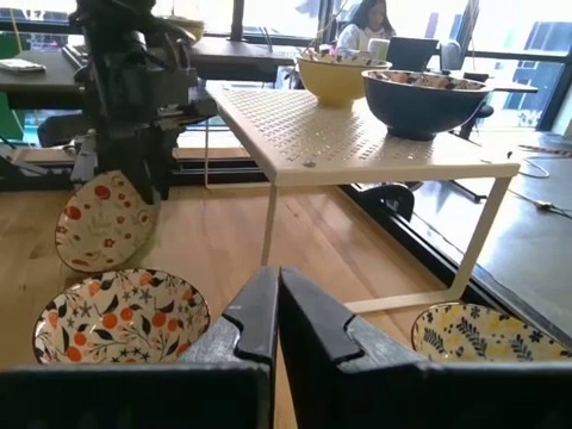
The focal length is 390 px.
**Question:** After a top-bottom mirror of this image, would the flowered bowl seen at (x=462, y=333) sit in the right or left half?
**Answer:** right

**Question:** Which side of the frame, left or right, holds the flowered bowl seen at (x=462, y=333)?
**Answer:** right

